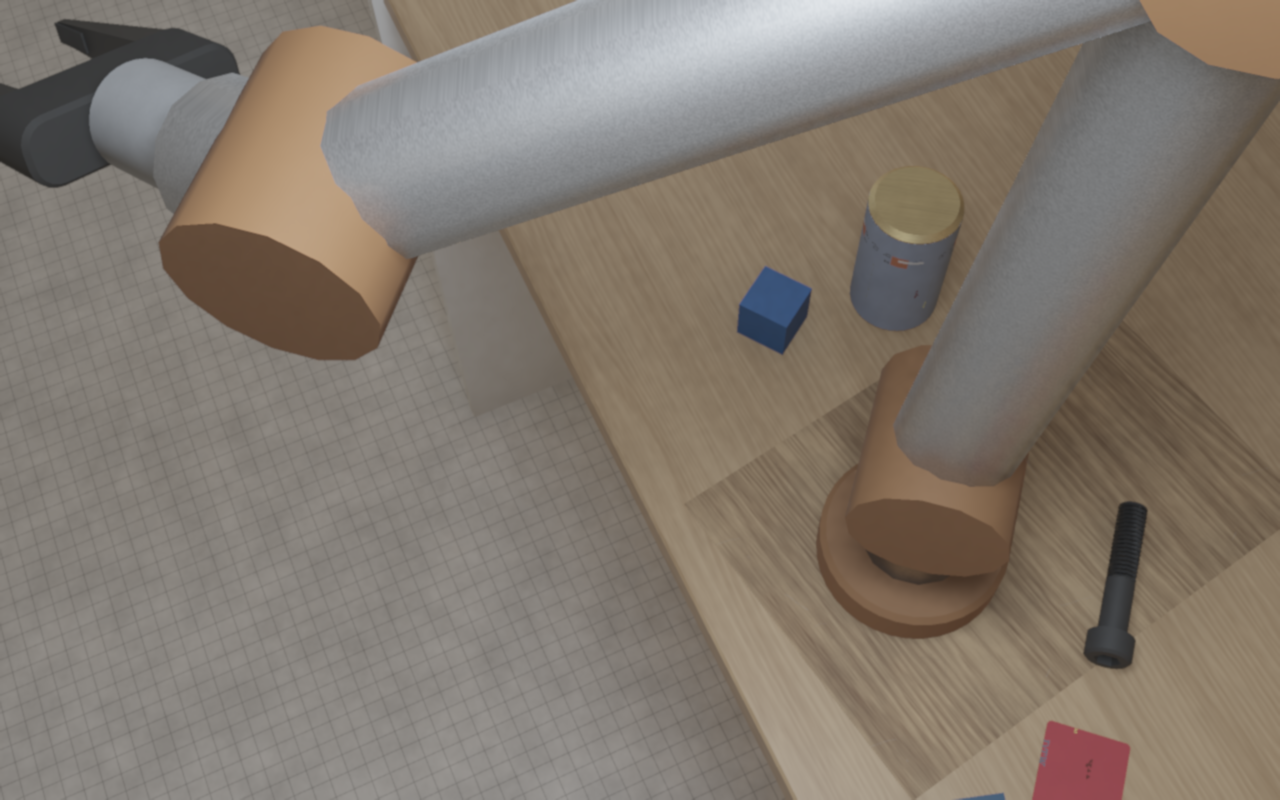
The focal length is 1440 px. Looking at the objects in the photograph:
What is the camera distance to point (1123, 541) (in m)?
0.970

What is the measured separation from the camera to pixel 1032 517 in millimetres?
1003

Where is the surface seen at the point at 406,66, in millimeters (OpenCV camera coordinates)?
(-98, -140, 602)

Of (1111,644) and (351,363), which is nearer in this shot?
(1111,644)

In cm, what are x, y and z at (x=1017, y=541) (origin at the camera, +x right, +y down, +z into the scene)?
(26.1, 9.8, 99.5)

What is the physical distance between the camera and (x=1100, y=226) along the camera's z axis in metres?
0.584

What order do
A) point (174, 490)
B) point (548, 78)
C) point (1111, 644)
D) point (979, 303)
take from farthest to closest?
point (174, 490) → point (1111, 644) → point (979, 303) → point (548, 78)

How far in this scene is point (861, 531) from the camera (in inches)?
33.85

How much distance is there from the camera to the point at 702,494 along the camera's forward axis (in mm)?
1015

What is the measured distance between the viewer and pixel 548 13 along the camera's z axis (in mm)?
550

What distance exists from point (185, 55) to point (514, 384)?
123.9 centimetres

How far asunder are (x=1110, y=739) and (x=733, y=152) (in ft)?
1.860

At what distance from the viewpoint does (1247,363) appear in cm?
106.0

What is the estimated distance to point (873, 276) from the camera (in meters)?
1.027

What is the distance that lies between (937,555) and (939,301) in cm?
29.0

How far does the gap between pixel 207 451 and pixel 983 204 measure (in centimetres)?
120.2

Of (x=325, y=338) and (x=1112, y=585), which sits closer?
(x=325, y=338)

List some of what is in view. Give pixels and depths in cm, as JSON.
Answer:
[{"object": "block", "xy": [773, 310], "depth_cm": 104.2}]
